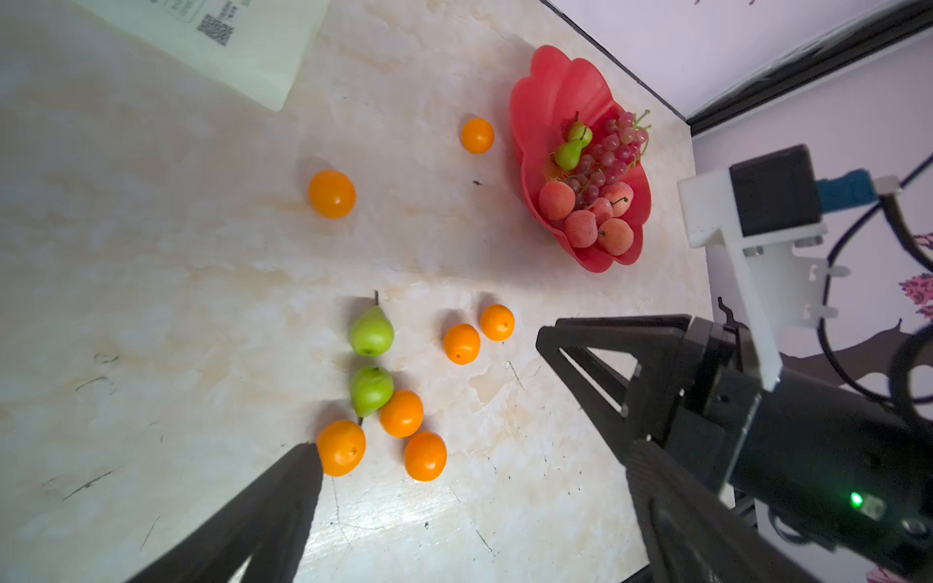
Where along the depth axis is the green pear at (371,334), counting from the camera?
233 mm.

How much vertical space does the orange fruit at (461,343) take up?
29 mm.

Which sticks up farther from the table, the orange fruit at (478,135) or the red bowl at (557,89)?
The red bowl.

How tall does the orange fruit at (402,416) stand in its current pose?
28 mm.

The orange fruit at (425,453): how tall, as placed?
29 mm.

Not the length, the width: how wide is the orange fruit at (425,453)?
32 mm.

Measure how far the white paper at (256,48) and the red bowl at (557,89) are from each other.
319 mm.

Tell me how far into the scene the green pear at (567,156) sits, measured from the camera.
399 mm.

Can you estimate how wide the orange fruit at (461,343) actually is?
31 mm.

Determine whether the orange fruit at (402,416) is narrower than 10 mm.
No.

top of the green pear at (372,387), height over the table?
28 mm.

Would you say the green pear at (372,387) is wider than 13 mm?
Yes.

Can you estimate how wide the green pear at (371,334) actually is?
30 mm.

